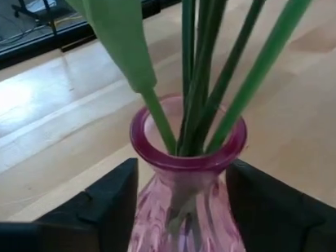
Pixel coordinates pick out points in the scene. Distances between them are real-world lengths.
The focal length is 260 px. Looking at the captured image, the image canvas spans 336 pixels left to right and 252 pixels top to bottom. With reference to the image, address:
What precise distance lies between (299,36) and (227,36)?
0.329ft

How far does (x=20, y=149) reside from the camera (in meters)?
0.237

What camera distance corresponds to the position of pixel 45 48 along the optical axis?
38.2 centimetres

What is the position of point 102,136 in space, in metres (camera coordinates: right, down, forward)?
(-0.063, 0.010, 0.247)

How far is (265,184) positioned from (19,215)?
182mm

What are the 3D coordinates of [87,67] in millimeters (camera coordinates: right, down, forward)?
(-109, -79, 348)

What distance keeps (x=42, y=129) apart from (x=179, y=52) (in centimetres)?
20.8

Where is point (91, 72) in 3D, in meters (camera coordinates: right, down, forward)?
(-0.100, -0.070, 0.336)

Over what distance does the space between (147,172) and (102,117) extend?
0.284ft

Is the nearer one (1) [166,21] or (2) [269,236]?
(2) [269,236]

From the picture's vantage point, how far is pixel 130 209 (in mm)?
87

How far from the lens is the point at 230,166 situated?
3.90 inches

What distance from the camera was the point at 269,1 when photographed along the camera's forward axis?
1.661 ft

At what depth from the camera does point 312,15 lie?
446 mm

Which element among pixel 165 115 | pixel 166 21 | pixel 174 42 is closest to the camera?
pixel 165 115

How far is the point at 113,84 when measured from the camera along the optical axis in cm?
31.3

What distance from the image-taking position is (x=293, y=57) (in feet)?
1.125

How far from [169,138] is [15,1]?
4059 millimetres

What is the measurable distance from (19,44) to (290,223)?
41.9cm

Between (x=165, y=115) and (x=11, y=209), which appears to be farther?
(x=11, y=209)

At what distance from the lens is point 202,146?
0.090 m

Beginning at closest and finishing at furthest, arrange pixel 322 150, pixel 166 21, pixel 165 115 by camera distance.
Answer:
pixel 165 115
pixel 322 150
pixel 166 21
